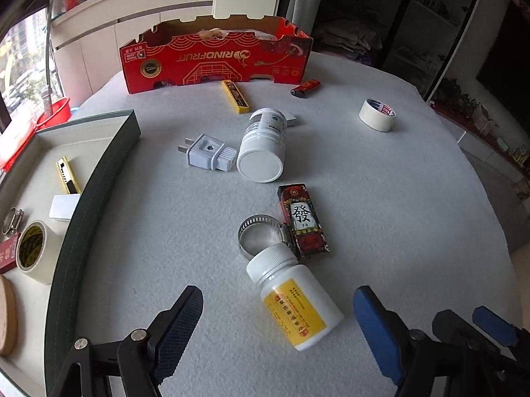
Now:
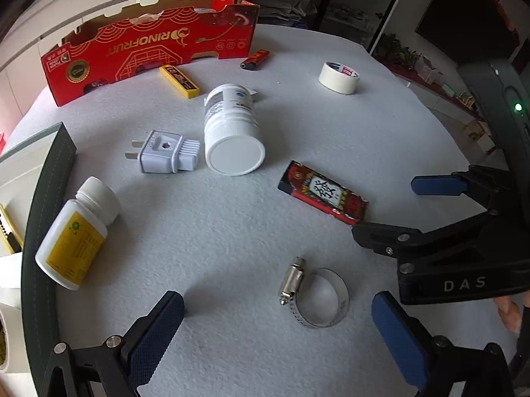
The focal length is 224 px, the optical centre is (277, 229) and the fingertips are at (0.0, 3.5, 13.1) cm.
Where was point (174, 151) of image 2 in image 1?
[215, 153]
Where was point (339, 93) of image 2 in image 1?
[374, 129]
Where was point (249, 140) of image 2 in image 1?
[272, 156]
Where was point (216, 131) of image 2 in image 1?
[248, 144]
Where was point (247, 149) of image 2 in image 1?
[268, 164]
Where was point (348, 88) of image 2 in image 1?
[383, 126]
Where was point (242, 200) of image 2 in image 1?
[259, 202]
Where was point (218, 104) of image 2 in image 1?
[255, 123]
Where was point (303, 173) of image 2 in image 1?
[299, 193]
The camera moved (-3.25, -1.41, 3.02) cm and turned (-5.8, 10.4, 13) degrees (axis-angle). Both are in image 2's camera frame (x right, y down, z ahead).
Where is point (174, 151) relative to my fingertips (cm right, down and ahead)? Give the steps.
Same point in image 1: (215, 153)
Lens distortion: too large to triangulate
Estimated depth ≈ 13.3 cm
Right of the camera ≈ -6.9 cm
Down from the camera ≈ -5.3 cm
Offset = (right, down, depth) - fingertips = (-6.9, -5.3, 13.3) - (0.0, 3.5, 13.1) = (-6.9, -8.8, 0.2) cm
Would the fingertips close on that exact spot? no
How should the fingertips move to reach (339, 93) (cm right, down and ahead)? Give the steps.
Same point in image 1: (374, 129)
Lens distortion: large, but it has little effect on this depth
Without the rotation = (374, 129) rotated by (5.8, -10.4, -13) degrees = (306, 91)
Parallax in x = 306 - 339 = -33 px
Pixels from centre = 306 - 277 = 29 px
Depth = (focal length × move right - pixels from centre × move ahead) / parallax = (224 × (-3.25) - 29 × 3.02) / (-33) = (-728 - 87.58) / (-33) = -815.58 / (-33) = 24.7 cm
Right of the camera ≈ 8.1 cm
Down from the camera ≈ -17.9 cm
Offset = (right, down, depth) - fingertips = (8.1, -17.9, 24.7) - (0.0, 3.5, 13.1) = (8.1, -21.4, 11.6) cm
Would the fingertips close on that exact spot? no
